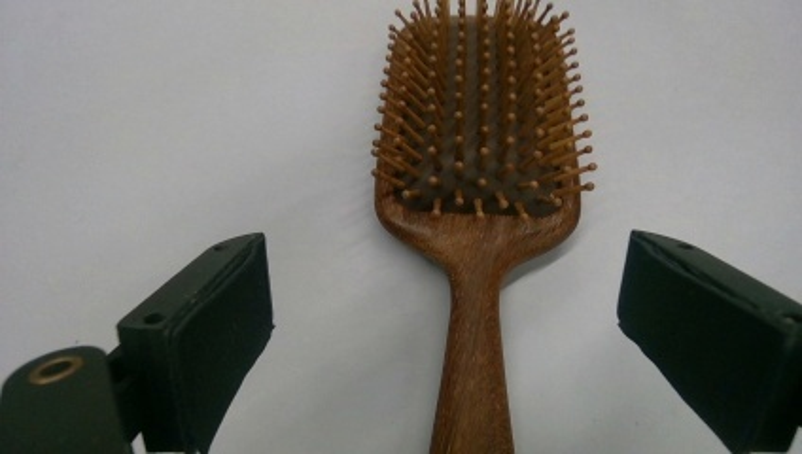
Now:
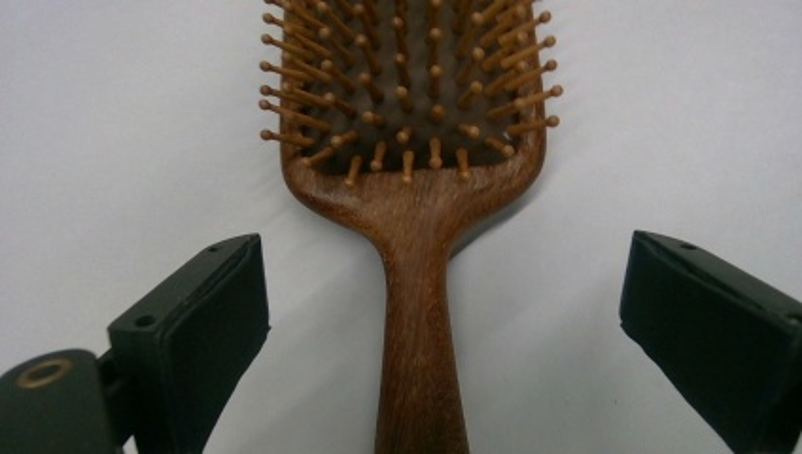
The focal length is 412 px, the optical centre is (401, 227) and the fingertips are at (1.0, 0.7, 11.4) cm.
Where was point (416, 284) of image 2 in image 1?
[477, 299]
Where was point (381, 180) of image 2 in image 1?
[453, 218]
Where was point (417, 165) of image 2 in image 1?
[484, 209]
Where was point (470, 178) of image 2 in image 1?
[524, 223]
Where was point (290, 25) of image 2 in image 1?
[399, 101]
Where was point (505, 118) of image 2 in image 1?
[551, 183]
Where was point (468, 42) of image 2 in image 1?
[528, 127]
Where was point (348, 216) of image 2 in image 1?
[426, 243]
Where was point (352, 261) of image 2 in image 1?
[419, 284]
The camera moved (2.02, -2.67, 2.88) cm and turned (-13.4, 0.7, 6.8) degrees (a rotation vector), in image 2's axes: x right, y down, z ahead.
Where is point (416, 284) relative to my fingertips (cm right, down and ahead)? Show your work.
Same point in image 1: (477, 299)
Lens distortion: small
Corrected for the turn = (477, 299) rotated by (13.4, -0.7, -6.8) degrees = (473, 193)
Disparity in y = 193 − 284 = -91 px
Pixels from centre = 193 − 227 = -34 px
Depth = (focal length × move down − pixels from centre × move ahead) / disparity = (412 × (-2.67) − (-34) × 2.88) / (-91) = (-1100.04 − (-97.92)) / (-91) = -1002.12 / (-91) = 11.0 cm
Right of the camera = (x − centre x) × depth / focal length = (416 − 401) × 11.0 / 412 = 0.4 cm
Down from the camera = (y − centre y) × depth / focal length = (284 − 227) × 11.0 / 412 = 1.5 cm
Offset = (right, down, depth) − fingertips = (0.4, 1.5, 11.0) − (1.0, 0.7, 11.4) = (-0.6, 0.8, -0.4) cm
Would the fingertips close on that exact spot? yes
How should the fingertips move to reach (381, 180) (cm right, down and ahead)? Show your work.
Same point in image 1: (453, 218)
Lens distortion: small
Corrected for the turn = (453, 218) rotated by (13.4, -0.7, -6.8) degrees = (442, 113)
Disparity in y = 113 − 180 = -67 px
Pixels from centre = 113 − 227 = -114 px
Depth = (focal length × move down − pixels from centre × move ahead) / disparity = (412 × (-2.67) − (-114) × 2.88) / (-67) = (-1100.04 − (-328.32)) / (-67) = -771.72 / (-67) = 11.5 cm
Right of the camera = (x − centre x) × depth / focal length = (381 − 401) × 11.5 / 412 = -0.6 cm
Down from the camera = (y − centre y) × depth / focal length = (180 − 227) × 11.5 / 412 = -1.3 cm
Offset = (right, down, depth) − fingertips = (-0.6, -1.3, 11.5) − (1.0, 0.7, 11.4) = (-1.6, -2.0, 0.1) cm
Would the fingertips close on that exact spot? no
